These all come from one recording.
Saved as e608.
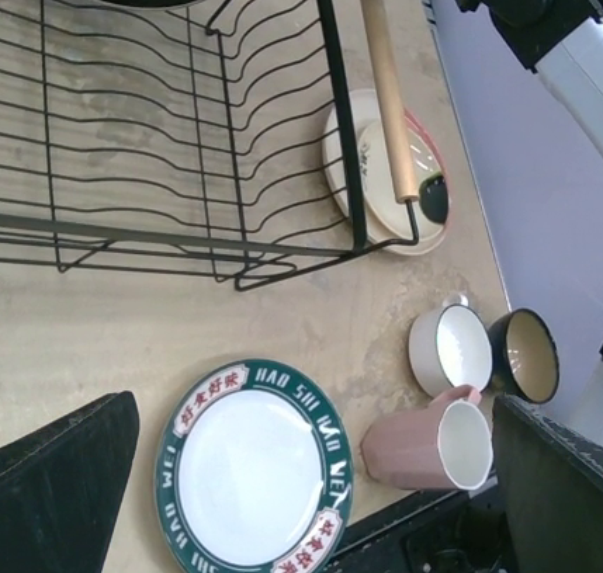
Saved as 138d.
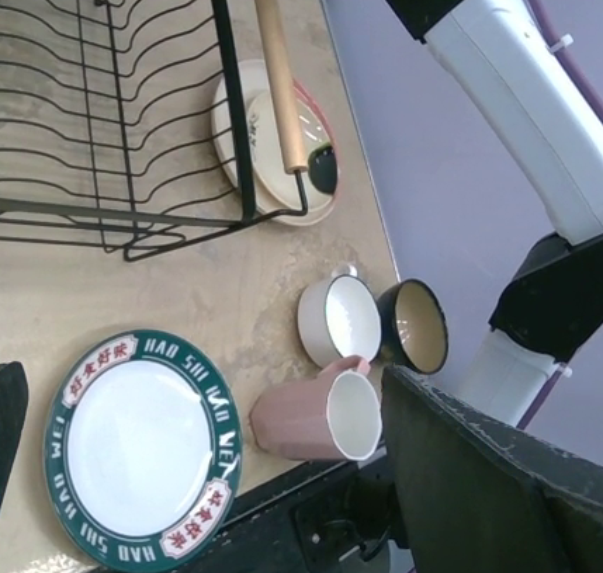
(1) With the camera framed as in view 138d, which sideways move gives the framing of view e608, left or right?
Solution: Left
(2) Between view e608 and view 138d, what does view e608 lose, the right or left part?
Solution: Right
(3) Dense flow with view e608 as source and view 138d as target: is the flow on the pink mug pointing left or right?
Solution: Left
